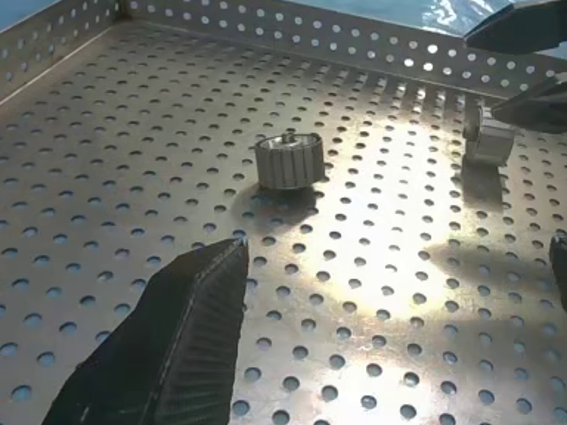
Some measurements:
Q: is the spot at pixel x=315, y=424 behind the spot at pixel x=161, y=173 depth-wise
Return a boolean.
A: false
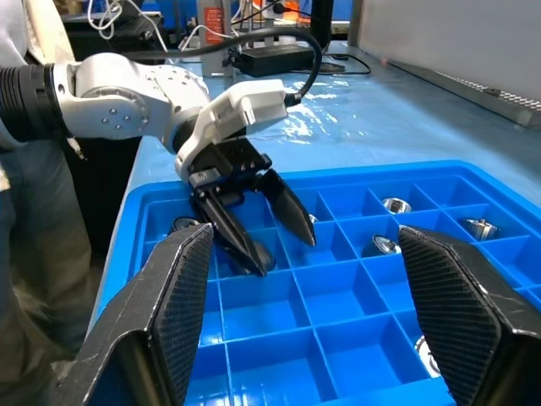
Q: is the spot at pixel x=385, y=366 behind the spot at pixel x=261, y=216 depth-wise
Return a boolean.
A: false
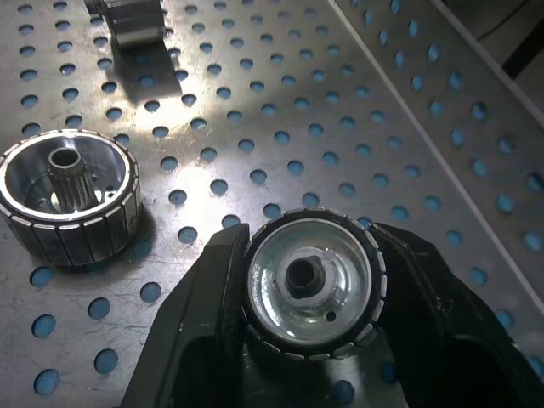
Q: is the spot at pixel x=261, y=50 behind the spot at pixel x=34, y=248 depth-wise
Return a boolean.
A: true
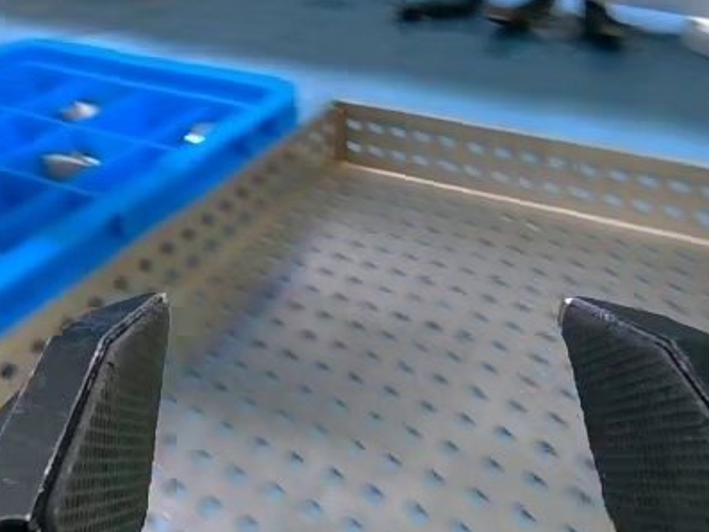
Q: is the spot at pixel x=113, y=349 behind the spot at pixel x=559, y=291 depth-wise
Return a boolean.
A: false
